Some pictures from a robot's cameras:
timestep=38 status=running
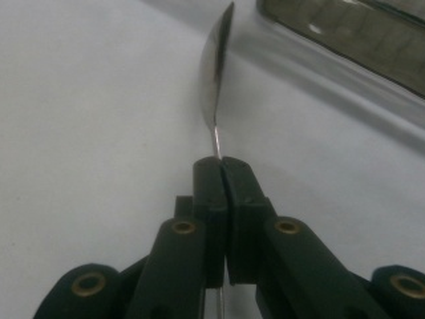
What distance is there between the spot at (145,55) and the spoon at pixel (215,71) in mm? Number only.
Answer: 37
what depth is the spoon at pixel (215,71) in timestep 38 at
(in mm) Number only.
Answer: 136
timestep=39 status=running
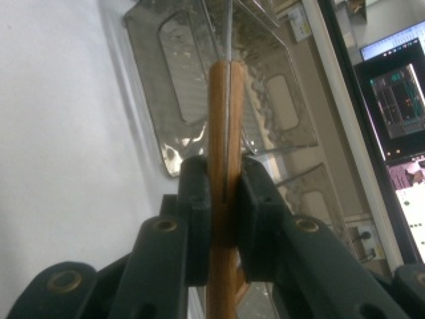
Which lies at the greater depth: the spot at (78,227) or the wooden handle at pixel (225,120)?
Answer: spot at (78,227)
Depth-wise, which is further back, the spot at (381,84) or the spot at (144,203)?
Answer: spot at (381,84)
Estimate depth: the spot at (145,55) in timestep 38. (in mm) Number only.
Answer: 141
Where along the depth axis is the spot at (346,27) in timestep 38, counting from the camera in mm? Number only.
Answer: 123
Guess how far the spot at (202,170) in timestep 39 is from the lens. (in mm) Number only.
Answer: 91
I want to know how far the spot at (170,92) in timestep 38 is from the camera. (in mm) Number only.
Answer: 135
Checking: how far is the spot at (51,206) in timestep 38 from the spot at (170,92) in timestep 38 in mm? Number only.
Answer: 73
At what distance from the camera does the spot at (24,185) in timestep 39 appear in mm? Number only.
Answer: 140
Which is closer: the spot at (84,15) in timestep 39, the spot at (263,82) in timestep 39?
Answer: spot at (84,15) in timestep 39
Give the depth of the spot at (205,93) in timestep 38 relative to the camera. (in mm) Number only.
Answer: 134
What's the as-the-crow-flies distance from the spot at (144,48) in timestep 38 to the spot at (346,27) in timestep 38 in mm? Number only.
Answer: 92
